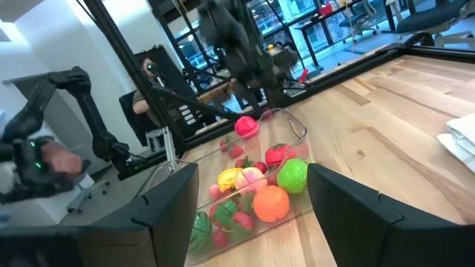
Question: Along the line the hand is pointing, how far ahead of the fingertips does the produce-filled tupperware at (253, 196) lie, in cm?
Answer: roughly 16.3 cm

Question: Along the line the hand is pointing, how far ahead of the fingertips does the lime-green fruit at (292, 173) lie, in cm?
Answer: roughly 17.1 cm

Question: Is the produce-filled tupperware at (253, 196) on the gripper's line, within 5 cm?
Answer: no

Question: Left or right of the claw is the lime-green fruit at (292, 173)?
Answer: right

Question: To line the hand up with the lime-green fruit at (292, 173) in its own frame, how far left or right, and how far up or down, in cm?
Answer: 6.0 cm to the right, 9.9 cm down

